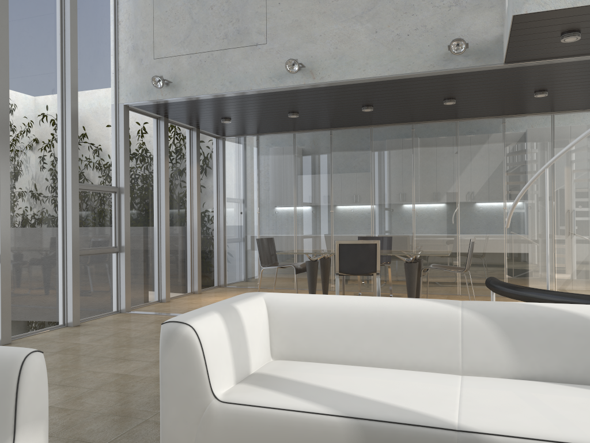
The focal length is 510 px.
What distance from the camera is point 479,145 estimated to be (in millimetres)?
7749

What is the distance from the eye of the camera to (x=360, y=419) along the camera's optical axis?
2.02 m

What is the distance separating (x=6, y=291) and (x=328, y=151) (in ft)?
17.2

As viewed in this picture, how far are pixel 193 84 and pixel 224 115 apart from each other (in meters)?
1.16

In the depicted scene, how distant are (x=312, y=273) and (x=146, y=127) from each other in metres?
3.12

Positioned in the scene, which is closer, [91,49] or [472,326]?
[472,326]

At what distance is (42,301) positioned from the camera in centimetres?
546

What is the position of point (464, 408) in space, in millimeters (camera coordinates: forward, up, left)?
(2046, -749, -677)

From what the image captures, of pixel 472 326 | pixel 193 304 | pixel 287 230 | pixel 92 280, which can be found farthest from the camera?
pixel 287 230

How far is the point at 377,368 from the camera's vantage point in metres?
2.61

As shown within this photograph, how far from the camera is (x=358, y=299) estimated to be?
282 centimetres

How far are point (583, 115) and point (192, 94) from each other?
547 cm

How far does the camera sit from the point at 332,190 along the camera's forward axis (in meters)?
8.48

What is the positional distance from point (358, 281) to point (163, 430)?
18.7ft

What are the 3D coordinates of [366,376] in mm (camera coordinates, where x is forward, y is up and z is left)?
(2468, -747, -347)

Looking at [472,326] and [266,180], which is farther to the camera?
[266,180]

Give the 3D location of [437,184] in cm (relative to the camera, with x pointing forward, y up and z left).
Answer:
(795, 57, -222)

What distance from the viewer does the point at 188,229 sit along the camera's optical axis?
8250 mm

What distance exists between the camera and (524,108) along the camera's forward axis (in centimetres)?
708

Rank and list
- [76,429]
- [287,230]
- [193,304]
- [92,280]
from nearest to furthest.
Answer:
1. [76,429]
2. [92,280]
3. [193,304]
4. [287,230]

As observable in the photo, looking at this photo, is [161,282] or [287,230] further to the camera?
[287,230]

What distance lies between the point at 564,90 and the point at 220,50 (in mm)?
4169

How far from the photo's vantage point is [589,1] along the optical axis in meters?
3.73
